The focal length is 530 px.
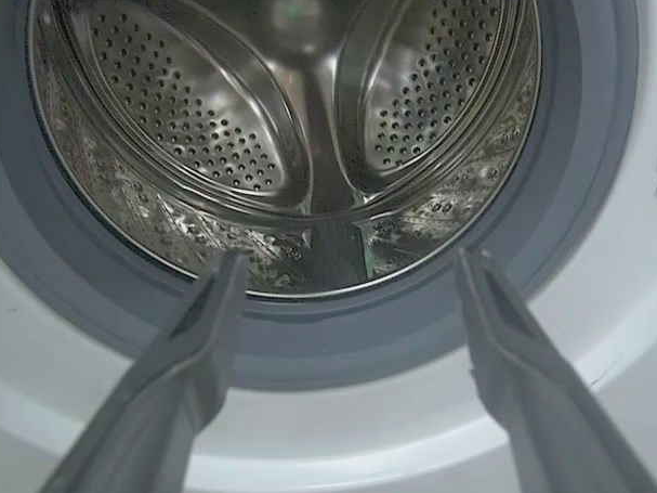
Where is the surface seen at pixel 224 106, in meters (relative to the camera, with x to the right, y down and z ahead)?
(-0.125, -0.168, 0.646)

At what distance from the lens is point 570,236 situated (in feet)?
0.973

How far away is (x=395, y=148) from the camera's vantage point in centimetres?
68.2

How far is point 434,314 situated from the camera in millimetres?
338

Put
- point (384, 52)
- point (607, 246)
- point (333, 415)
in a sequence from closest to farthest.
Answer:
point (607, 246), point (333, 415), point (384, 52)

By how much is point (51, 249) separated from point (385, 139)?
0.459 meters

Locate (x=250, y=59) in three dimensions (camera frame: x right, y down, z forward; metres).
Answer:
(-0.089, -0.214, 0.609)

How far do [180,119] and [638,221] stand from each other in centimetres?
52.9

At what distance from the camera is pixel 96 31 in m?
0.602

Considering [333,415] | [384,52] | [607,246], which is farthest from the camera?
[384,52]

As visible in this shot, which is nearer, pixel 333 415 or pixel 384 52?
pixel 333 415

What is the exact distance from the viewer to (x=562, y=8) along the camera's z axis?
0.248 m

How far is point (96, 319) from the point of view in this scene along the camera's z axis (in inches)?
12.56

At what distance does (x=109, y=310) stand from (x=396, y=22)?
45.2 centimetres

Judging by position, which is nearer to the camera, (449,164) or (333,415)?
(333,415)

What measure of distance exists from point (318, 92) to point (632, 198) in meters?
0.424

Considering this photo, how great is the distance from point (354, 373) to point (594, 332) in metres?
0.159

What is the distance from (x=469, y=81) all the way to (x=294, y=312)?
0.402 metres

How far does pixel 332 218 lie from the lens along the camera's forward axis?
712 mm

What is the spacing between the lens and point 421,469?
1.239 ft

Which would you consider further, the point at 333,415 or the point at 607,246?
the point at 333,415

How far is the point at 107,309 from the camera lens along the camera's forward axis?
0.317 metres

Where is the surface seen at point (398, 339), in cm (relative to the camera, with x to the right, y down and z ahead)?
(4.4, 5.9, 33.5)
